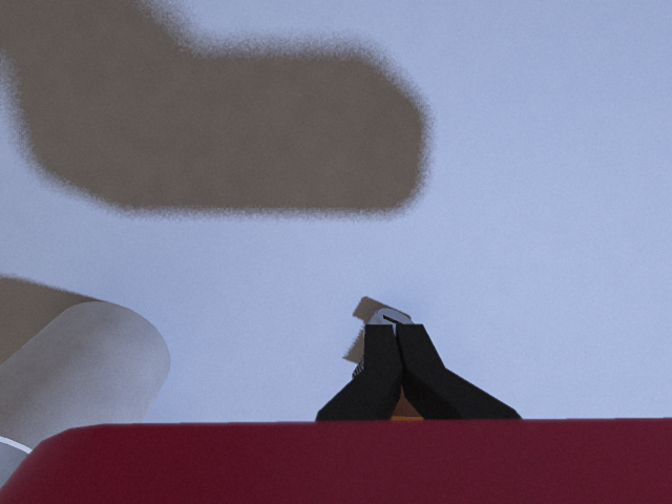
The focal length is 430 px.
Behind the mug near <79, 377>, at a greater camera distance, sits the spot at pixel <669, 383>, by 66 mm.
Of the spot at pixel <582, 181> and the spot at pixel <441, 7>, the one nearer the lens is the spot at pixel <441, 7>.
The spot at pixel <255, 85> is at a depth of 209 mm.
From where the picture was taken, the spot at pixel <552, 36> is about 198 mm away.
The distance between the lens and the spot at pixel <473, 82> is 206 mm.
